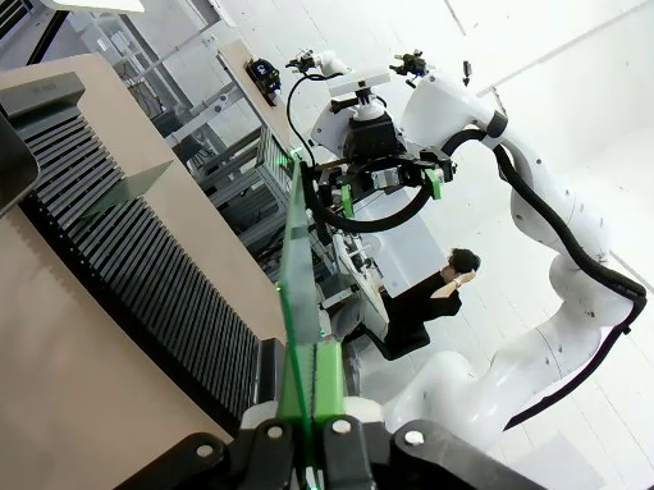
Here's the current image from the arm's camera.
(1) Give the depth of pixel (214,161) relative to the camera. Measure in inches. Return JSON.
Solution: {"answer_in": 104.7}
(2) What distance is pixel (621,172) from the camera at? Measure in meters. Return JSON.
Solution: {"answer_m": 4.006}
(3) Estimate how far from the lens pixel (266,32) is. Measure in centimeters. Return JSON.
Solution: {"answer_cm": 372.8}
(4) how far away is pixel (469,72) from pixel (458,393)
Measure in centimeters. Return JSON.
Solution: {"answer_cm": 232.9}
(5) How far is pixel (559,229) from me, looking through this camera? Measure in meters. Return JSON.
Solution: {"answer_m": 0.643}
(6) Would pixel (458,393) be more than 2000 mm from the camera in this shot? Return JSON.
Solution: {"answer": false}
